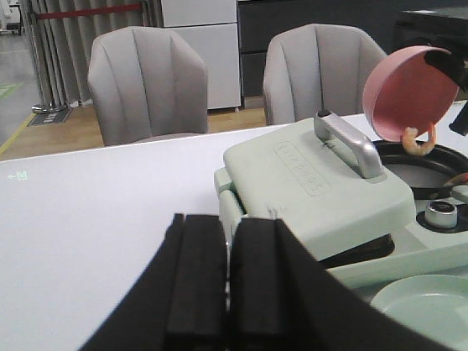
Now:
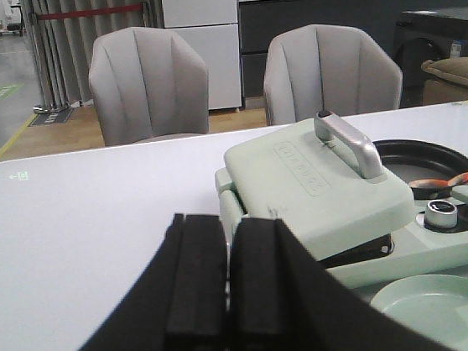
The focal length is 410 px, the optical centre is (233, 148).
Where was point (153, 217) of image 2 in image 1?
[152, 217]
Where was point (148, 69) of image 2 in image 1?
[147, 68]
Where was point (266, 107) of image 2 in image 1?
[265, 107]
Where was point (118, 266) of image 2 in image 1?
[117, 266]
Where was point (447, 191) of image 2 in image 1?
[447, 191]
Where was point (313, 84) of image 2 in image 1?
[312, 83]
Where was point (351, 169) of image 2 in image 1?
[350, 169]
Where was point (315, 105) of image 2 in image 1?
[315, 104]
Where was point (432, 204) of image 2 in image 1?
[432, 204]
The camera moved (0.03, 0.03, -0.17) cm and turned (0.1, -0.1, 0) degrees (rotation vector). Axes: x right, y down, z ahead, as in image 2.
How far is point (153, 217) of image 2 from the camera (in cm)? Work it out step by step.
Match in image 1: (152, 217)
Lens distortion: small
Without the rotation = (152, 217) rotated by (-0.1, 0.1, 0) degrees = (153, 218)
Shift in y = 218 - 217 = 1 px, too small to triangulate
Depth ~ 64.7 cm
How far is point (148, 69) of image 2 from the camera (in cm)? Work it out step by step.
Match in image 1: (147, 68)
Lens distortion: small
Without the rotation = (147, 68) rotated by (-0.1, 0.1, 0) degrees = (148, 69)
Shift in x = 148 - 148 = 0 px, too small to triangulate
Depth ~ 174.2 cm
